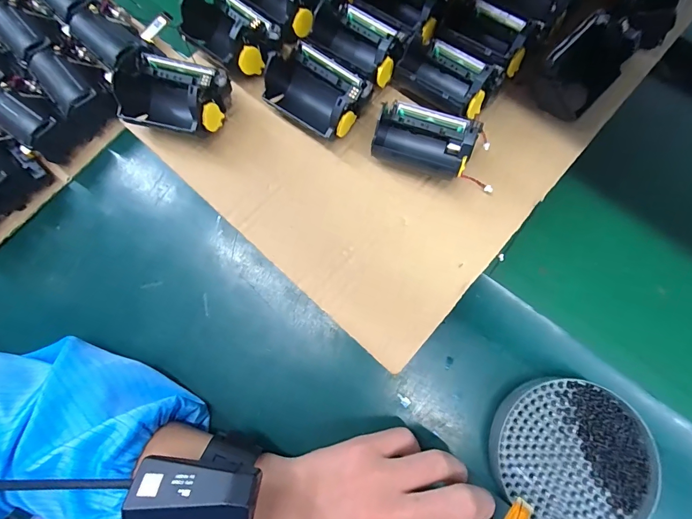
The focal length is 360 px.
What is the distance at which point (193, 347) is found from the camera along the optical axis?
31.2cm

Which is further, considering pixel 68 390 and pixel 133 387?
pixel 133 387

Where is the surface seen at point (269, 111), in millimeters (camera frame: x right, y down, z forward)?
(-62, -120, 292)

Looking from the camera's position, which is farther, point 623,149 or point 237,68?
point 623,149

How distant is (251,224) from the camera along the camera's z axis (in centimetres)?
27.1

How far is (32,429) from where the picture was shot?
0.229 metres

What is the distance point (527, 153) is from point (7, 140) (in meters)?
0.442

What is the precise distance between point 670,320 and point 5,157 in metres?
0.610

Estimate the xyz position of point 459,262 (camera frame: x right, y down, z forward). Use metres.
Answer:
(0.084, 0.003, 0.269)

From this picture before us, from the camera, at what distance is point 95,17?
31.4 centimetres

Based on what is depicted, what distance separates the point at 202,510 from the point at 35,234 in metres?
0.297

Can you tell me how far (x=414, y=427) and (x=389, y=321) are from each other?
0.326 feet

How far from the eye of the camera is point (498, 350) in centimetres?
30.0

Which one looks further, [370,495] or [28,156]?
[28,156]

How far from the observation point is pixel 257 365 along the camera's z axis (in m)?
0.306

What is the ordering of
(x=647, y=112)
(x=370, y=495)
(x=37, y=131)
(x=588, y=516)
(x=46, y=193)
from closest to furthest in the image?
(x=370, y=495) < (x=588, y=516) < (x=37, y=131) < (x=46, y=193) < (x=647, y=112)

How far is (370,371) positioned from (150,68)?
0.293 meters

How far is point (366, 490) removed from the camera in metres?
0.230

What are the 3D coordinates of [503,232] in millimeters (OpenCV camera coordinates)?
(120, -20, 276)

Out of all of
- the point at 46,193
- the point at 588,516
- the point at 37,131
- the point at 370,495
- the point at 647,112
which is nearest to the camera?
the point at 370,495

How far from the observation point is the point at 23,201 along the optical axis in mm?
324

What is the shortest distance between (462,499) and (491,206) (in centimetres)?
20.1

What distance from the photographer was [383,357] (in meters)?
0.249
